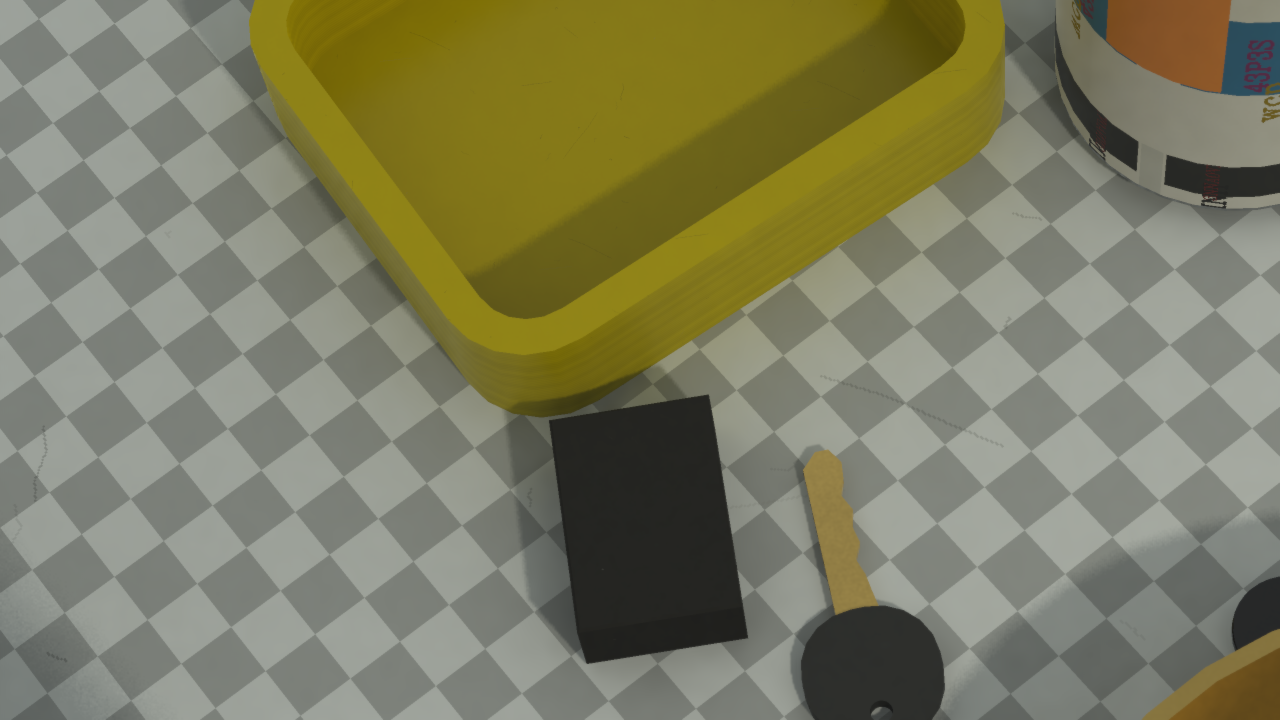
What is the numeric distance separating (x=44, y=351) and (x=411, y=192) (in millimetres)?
75

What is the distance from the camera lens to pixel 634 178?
63.9cm

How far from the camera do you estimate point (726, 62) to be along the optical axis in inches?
25.53

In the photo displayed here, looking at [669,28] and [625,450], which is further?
[669,28]

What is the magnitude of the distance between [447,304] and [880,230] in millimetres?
85

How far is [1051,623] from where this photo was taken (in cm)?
59.5

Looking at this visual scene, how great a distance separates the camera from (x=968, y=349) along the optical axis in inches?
24.41

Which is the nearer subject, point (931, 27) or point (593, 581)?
point (593, 581)

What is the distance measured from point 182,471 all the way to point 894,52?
156 mm

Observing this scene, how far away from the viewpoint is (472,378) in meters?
0.621

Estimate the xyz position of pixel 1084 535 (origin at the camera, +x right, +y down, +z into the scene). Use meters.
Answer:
(0.079, 0.031, 0.602)

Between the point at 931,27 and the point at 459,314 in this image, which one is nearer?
the point at 459,314

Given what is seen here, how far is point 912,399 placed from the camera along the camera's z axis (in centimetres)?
61.7

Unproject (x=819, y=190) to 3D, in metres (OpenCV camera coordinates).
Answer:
(0.032, -0.031, 0.610)

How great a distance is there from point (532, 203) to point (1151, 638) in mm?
143

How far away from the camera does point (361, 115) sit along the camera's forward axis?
65.1 cm

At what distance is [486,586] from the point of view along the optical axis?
0.608m

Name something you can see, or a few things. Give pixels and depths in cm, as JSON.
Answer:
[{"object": "key", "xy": [861, 631], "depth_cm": 59.4}]
